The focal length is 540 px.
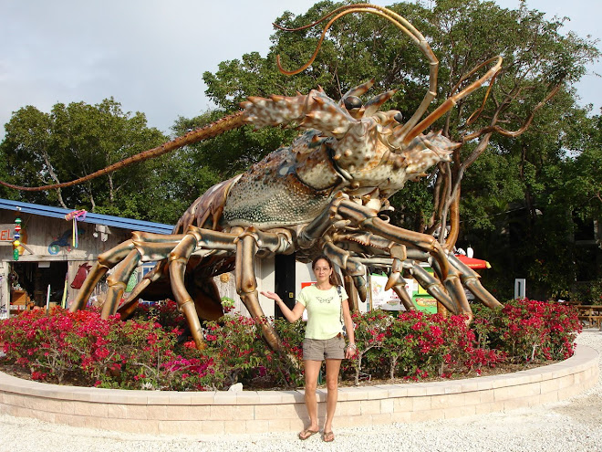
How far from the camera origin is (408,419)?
16.3 feet

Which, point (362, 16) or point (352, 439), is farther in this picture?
point (362, 16)

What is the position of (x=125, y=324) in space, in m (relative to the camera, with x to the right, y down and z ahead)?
(-1.89, 1.06, 5.86)

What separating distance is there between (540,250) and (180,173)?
18.8 meters

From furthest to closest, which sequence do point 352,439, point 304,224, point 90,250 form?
point 90,250 > point 304,224 > point 352,439

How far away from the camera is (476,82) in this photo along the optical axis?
611 cm

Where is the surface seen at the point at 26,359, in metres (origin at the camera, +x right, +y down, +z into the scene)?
(-3.18, 1.54, 6.31)

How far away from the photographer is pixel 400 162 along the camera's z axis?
21.2 feet

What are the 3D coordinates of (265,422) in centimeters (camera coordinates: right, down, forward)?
(-30, 169, 470)

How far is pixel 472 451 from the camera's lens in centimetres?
423

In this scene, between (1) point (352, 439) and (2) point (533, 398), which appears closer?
(1) point (352, 439)

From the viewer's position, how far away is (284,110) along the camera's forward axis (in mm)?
6207

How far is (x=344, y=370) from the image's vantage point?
5855mm

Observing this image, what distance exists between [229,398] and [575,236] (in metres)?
27.9

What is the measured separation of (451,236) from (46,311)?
9408 millimetres

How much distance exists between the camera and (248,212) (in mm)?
6977

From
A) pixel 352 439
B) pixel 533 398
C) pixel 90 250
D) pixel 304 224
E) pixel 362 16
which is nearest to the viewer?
pixel 352 439

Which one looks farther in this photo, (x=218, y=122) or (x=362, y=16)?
(x=362, y=16)

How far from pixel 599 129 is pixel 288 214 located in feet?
66.4

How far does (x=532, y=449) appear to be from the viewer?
429 centimetres

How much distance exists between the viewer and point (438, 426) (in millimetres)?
4891

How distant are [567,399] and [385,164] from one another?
3.32 meters

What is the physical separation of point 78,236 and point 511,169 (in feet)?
58.1
